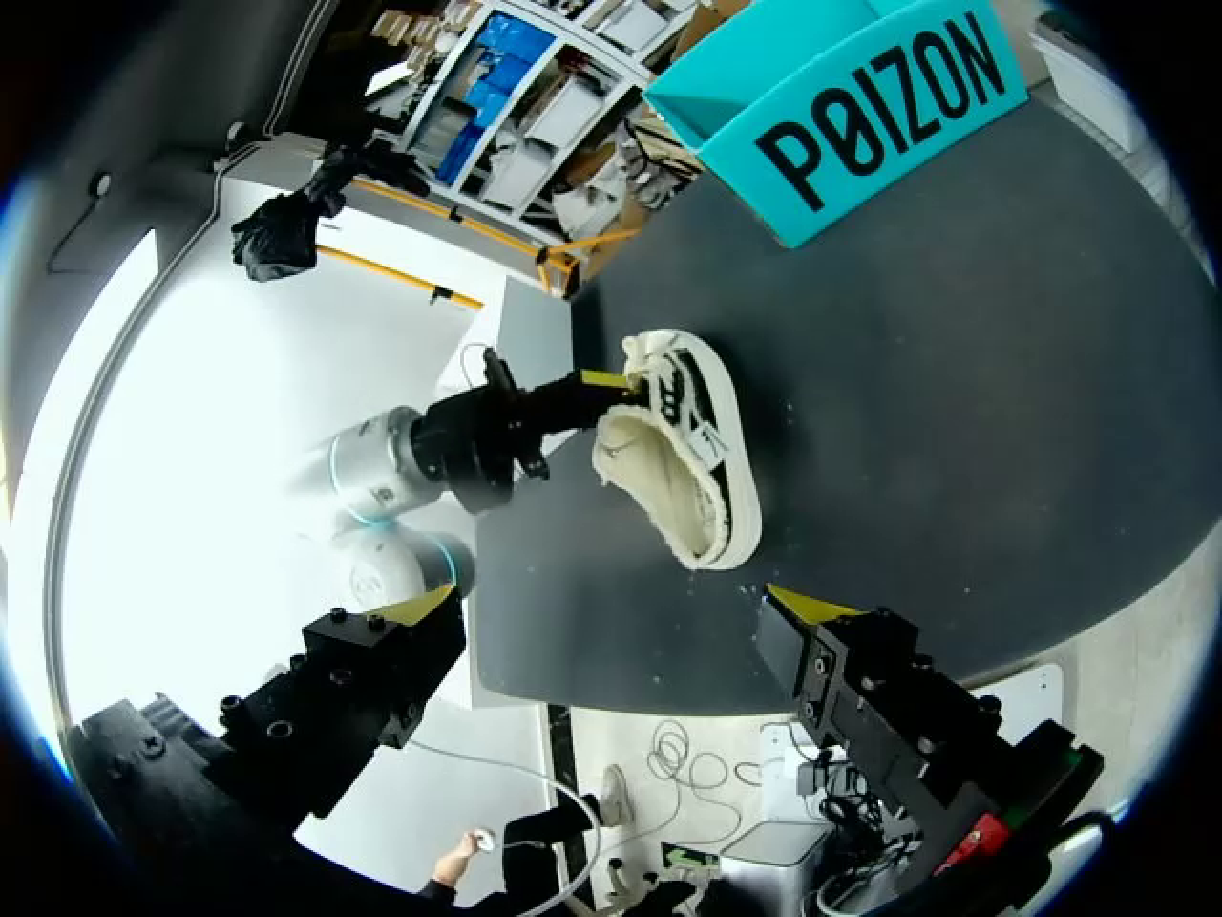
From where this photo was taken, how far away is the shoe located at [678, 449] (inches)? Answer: 12.3in
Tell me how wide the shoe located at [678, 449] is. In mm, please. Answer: 135mm
